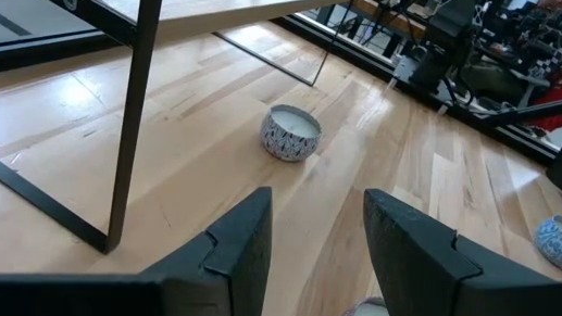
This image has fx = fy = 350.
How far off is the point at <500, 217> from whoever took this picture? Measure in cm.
I'd estimate 43.8 cm.

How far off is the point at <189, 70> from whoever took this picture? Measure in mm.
Somewhere near 440 mm.

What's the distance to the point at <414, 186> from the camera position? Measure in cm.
That's 42.0 cm.

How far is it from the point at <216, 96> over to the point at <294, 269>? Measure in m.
Best guess: 0.236 m.

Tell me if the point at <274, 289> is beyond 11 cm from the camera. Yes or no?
Yes

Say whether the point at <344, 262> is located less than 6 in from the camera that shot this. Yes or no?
No

